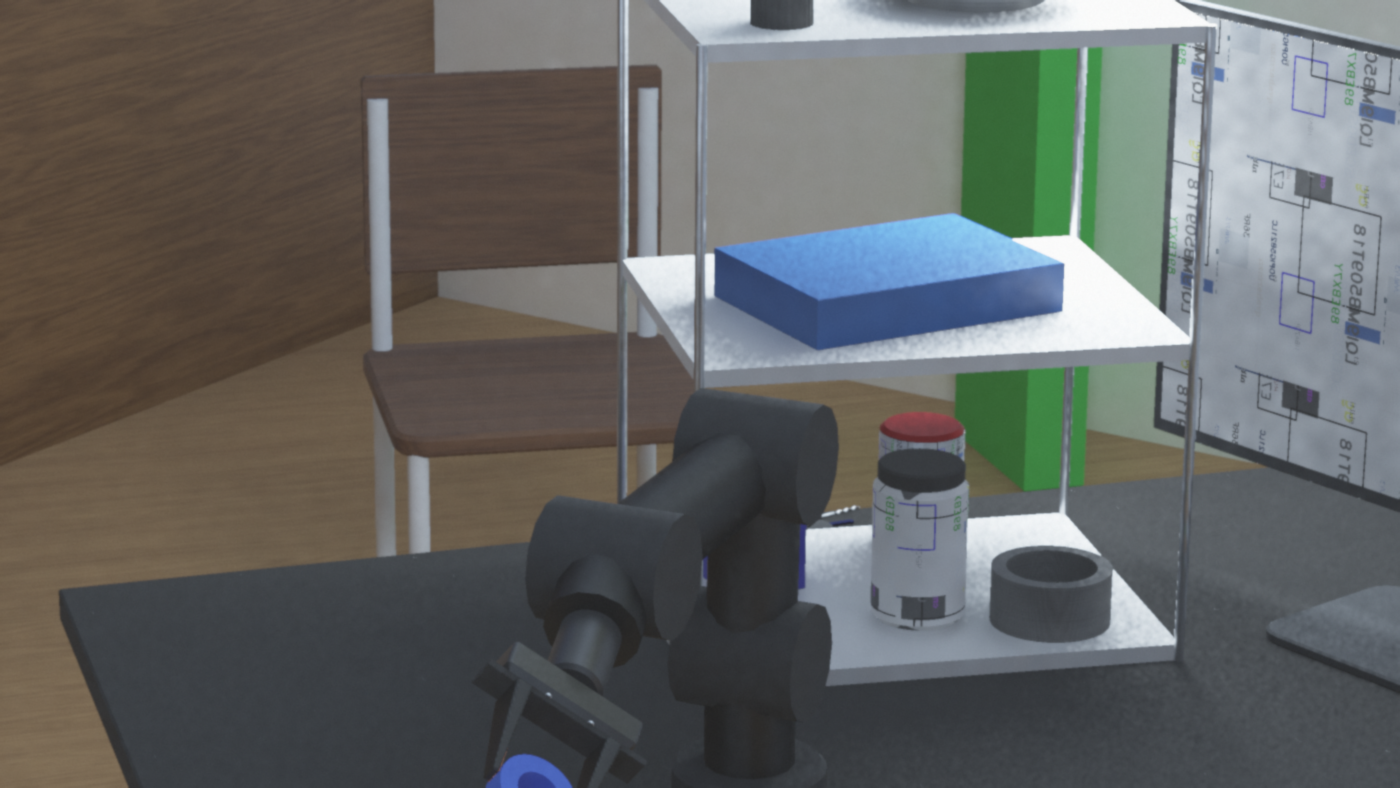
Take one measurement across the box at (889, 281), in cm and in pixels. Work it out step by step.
Real size ≈ 26.7 cm
Opposite edges: (730, 304), (1054, 258)
Size in the image = √((1054 − 730)² + (304 − 258)²) = 327 px
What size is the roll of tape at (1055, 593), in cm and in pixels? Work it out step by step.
Real size ≈ 9.9 cm
Opposite edges: (990, 591), (1111, 596)
Size in the image = √((1111 − 990)² + (596 − 591)²) = 121 px
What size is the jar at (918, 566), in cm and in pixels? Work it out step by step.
Real size ≈ 15.0 cm
Opposite edges: (916, 630), (922, 448)
Size in the image = √((922 − 916)² + (630 − 448)²) = 182 px
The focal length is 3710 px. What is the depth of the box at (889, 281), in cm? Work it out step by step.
Depth = focal length × real size / size in the image = 3710 × 26.7 / 327 = 302.9 cm
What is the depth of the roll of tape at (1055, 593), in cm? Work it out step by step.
Depth = focal length × real size / size in the image = 3710 × 9.9 / 121 = 303.5 cm
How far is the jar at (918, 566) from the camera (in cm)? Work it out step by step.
Depth = focal length × real size / size in the image = 3710 × 15.0 / 182 = 305.8 cm
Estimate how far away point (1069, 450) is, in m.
3.311
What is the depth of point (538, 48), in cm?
679.6
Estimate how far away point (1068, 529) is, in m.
3.292
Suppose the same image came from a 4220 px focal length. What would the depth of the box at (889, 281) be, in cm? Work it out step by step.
Depth = focal length × real size / size in the image = 4220 × 26.7 / 327 = 344.6 cm
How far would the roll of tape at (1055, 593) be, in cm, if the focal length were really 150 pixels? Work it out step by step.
Depth = focal length × real size / size in the image = 150 × 9.9 / 121 = 12.3 cm
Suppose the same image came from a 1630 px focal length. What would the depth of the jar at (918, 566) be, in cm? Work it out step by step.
Depth = focal length × real size / size in the image = 1630 × 15.0 / 182 = 134.3 cm
